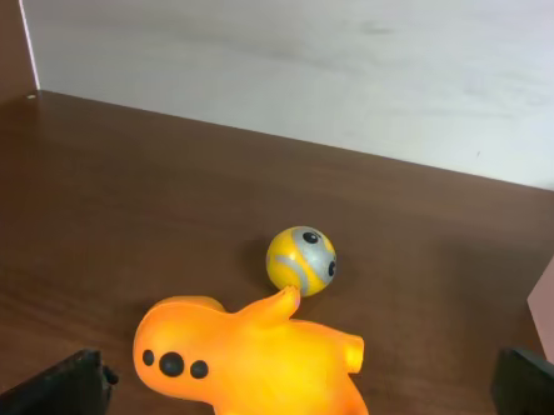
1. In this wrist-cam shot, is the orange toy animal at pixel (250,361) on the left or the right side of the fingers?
In the photo, the orange toy animal at pixel (250,361) is found to the left of the gripper.
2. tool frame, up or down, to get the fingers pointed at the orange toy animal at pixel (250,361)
In gripper coordinates, pointing straight at the orange toy animal at pixel (250,361) requires the gripper to move down.
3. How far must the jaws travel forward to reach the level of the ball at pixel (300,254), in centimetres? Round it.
Along where the gripper points, the separation between its tips and the ball at pixel (300,254) is 20 centimetres.
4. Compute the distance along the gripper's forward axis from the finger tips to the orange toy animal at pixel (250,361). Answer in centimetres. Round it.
The along-axis distance from the fingertips to the orange toy animal at pixel (250,361) works out to 9 centimetres.
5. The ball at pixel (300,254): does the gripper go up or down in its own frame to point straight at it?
To aim directly at the ball at pixel (300,254), the end effector must shift, in its own frame, down.
